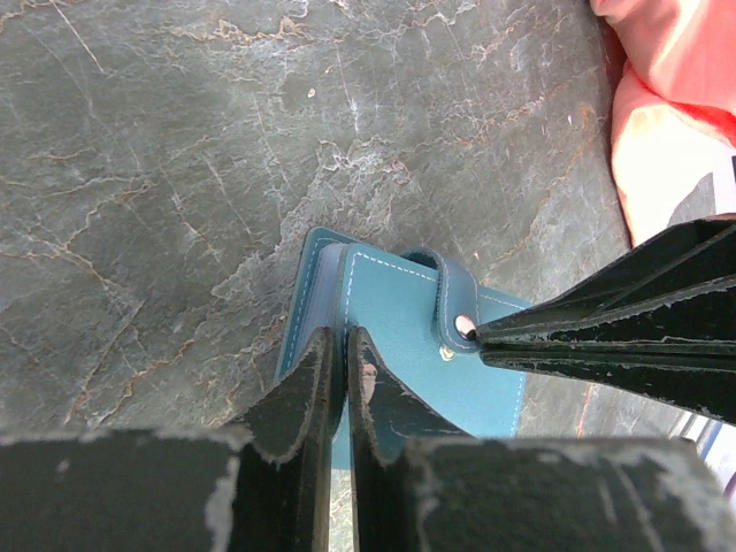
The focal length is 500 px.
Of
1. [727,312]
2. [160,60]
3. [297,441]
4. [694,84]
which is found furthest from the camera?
[694,84]

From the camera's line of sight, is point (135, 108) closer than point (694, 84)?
Yes

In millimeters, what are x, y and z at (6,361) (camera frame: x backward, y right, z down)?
(-113, -86, 20)

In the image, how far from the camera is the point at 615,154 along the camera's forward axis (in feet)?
1.070

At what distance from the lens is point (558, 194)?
288 millimetres

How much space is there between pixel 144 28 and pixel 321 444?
12.5 centimetres

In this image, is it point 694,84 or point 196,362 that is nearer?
point 196,362

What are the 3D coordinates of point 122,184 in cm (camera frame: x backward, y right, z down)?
(-13.0, -6.6, -2.4)

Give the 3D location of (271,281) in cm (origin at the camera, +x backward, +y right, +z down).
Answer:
(-16.1, -3.2, 0.2)

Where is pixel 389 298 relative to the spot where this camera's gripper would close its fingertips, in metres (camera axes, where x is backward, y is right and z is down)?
(-0.010, 0.015, -0.012)

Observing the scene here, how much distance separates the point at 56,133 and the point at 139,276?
0.041 m

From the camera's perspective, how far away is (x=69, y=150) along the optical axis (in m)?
0.122

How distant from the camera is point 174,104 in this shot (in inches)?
5.49

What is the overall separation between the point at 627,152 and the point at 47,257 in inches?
13.11

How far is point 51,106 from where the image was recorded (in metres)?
0.119

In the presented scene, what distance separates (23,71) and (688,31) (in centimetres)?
32.3

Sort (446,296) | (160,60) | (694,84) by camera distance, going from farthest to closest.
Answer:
(694,84), (446,296), (160,60)

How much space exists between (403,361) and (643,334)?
7.0 cm

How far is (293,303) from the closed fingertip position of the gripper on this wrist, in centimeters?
2.5

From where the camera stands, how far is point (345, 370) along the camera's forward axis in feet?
0.357

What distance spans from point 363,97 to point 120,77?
0.290 ft

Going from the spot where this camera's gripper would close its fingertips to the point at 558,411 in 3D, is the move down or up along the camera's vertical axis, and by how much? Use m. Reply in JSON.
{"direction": "down", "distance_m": 0.059}

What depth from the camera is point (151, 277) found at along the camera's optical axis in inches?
5.33

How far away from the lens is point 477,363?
0.184m

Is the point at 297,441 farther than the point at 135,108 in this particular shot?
No

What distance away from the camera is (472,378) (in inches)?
7.24

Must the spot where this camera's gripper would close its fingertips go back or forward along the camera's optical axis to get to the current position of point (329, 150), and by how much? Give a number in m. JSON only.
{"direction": "forward", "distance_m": 0.028}
